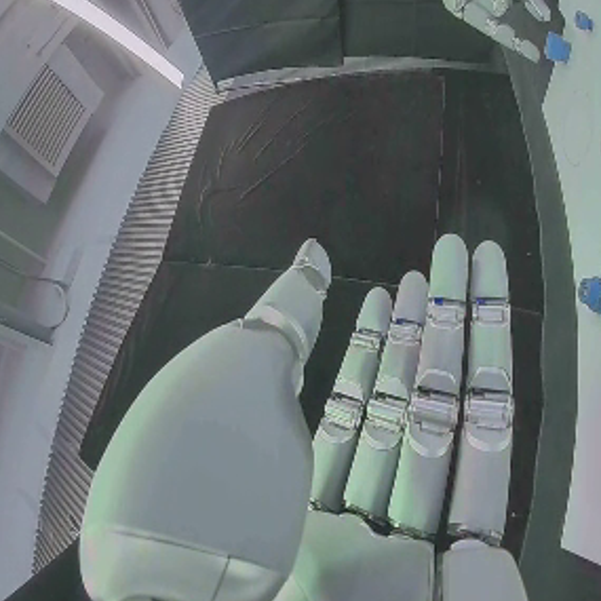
the point at (28, 410) depth from viewpoint	111.3 cm.
the point at (55, 264) z distance from camera	147.5 cm.
measured depth of the point at (87, 359)	104.2 cm.
camera depth of the point at (378, 87)	99.7 cm.
the point at (49, 304) distance from lens	135.6 cm.
the point at (104, 66) range from camera	181.6 cm.
